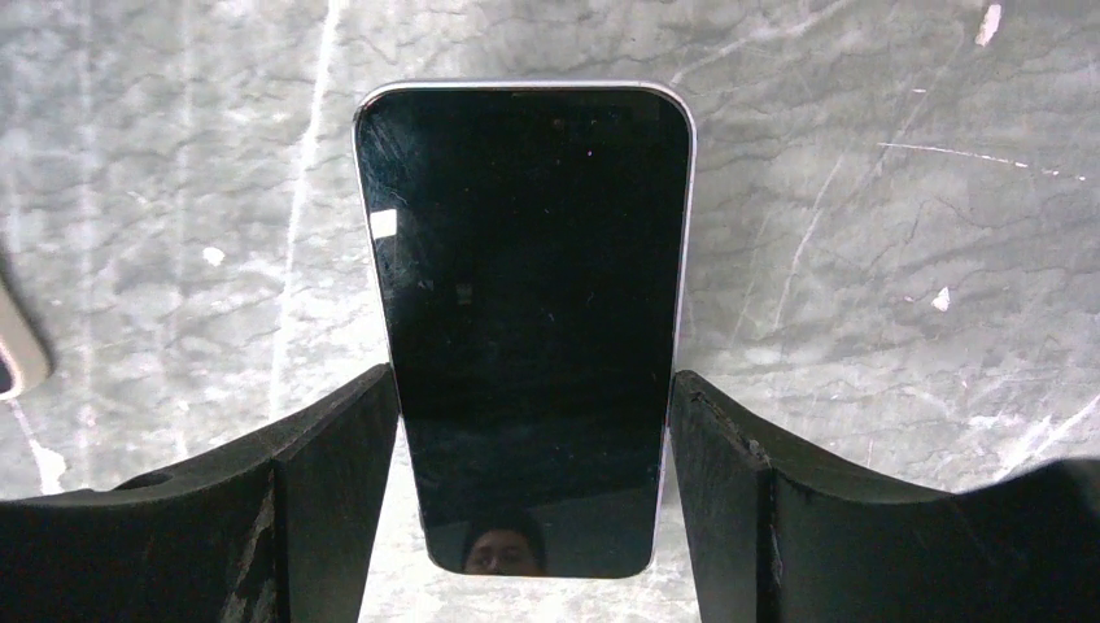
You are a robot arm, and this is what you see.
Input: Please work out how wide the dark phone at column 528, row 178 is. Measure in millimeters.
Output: roughly 70 millimeters
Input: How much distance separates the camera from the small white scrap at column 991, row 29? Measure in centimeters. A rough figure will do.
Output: roughly 13 centimeters
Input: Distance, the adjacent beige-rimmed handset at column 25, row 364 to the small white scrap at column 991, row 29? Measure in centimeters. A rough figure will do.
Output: roughly 32 centimeters
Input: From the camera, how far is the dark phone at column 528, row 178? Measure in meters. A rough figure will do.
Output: roughly 0.12 meters
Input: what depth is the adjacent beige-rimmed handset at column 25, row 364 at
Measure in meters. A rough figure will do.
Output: roughly 0.21 meters
